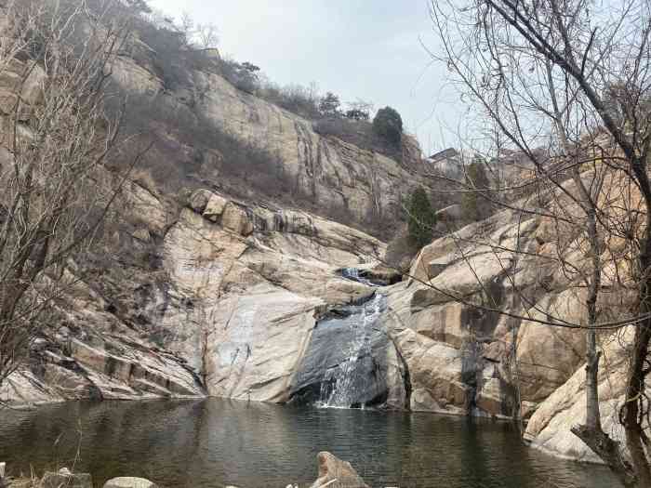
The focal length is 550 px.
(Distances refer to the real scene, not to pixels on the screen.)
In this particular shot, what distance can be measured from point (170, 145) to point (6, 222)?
35943mm

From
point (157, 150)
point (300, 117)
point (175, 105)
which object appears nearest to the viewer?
point (157, 150)

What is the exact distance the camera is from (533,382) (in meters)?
16.8

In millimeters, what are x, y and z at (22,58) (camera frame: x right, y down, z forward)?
(-3804, -2337, 6934)

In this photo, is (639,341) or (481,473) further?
(481,473)

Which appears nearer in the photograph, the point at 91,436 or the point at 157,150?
the point at 91,436

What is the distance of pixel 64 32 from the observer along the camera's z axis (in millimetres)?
4926

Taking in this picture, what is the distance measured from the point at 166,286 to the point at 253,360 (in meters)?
6.50

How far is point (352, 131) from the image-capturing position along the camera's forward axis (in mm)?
53625

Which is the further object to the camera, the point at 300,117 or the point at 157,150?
the point at 300,117

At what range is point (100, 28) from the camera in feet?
15.9

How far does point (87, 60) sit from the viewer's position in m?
4.48

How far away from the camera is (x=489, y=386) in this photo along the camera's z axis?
1869 cm

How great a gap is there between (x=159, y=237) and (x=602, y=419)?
2365 centimetres

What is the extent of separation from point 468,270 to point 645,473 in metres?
17.2

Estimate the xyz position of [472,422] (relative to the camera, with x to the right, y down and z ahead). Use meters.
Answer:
(4.54, 5.50, 17.00)

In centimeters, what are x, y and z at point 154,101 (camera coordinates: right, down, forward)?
(-1287, -1073, 4159)

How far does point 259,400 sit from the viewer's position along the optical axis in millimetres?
21641

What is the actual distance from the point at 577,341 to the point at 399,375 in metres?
6.98

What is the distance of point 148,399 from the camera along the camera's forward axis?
19766 mm

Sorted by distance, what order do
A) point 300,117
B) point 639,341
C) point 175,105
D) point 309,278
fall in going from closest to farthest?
point 639,341 → point 309,278 → point 175,105 → point 300,117

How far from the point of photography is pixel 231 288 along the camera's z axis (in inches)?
1097

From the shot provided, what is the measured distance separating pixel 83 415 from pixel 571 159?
579 inches
